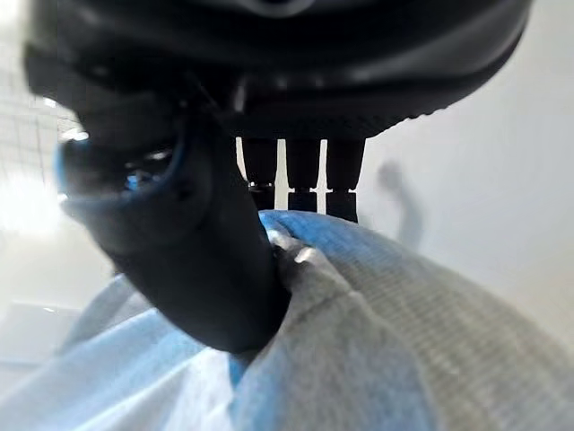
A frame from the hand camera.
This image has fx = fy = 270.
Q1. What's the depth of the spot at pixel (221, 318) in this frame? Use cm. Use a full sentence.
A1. The range from the camera to the spot at pixel (221, 318) is 7.1 centimetres.

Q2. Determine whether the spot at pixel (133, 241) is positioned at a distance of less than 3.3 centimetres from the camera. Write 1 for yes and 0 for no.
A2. 0

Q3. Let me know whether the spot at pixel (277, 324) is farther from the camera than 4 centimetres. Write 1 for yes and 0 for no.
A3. 1

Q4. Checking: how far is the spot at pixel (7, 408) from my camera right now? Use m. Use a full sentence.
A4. In this image, the depth of the spot at pixel (7, 408) is roughly 0.146 metres.

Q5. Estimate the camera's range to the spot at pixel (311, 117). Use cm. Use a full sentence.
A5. The spot at pixel (311, 117) has a depth from the camera of 6.3 centimetres.

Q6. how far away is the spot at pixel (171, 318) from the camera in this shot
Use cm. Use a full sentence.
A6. The spot at pixel (171, 318) appears at a camera distance of 7.1 centimetres.

